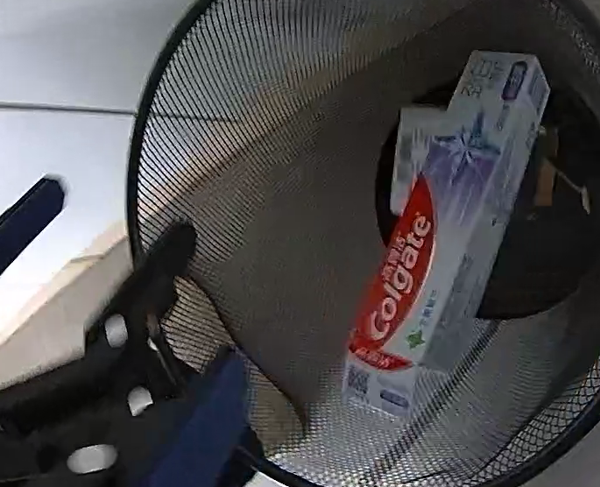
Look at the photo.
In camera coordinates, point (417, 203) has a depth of 33.3 centimetres.
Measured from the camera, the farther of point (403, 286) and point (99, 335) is point (403, 286).
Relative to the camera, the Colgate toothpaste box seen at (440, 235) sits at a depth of 32.7 centimetres.
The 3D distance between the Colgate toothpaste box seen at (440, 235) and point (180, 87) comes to 17.7 centimetres.
